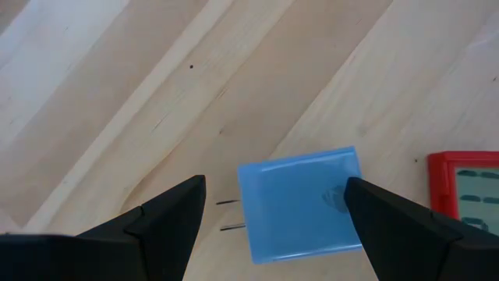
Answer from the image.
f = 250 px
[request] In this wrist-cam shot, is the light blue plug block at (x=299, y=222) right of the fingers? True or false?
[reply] true
